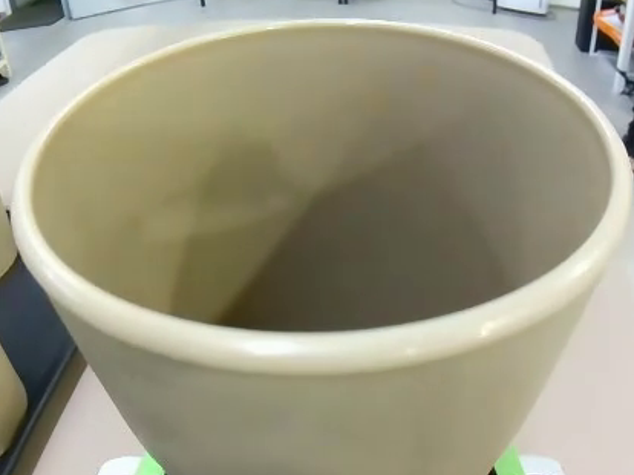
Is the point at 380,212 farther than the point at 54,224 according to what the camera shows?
Yes

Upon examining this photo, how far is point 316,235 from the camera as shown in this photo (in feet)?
0.42

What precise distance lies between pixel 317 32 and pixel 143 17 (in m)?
3.90

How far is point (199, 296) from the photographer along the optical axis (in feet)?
0.41

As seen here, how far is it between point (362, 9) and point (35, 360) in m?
3.42

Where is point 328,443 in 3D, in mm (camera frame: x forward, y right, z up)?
(62, 1, -24)

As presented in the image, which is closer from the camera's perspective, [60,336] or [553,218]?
[553,218]

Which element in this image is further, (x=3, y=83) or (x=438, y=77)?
(x=3, y=83)

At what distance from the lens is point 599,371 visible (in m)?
0.24

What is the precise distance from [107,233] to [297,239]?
4.7 cm

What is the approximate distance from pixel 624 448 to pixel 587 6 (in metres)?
3.10

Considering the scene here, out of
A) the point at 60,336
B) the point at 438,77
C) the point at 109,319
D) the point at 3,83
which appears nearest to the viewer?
the point at 109,319

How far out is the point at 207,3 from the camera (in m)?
3.62

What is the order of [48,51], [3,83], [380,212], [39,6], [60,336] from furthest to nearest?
[39,6], [48,51], [3,83], [60,336], [380,212]

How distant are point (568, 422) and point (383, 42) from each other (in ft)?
0.64

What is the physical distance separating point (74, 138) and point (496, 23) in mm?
3456

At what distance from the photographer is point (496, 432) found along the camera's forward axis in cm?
7.3

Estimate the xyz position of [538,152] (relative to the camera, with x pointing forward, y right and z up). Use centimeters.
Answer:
(8.9, 3.7, 1.5)

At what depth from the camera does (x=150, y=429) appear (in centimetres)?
7.1

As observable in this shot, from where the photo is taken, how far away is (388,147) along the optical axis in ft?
0.37

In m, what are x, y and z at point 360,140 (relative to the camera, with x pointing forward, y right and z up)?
(0.114, 0.009, 0.020)

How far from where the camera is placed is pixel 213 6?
353.6 cm

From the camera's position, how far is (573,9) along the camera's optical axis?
11.199 ft
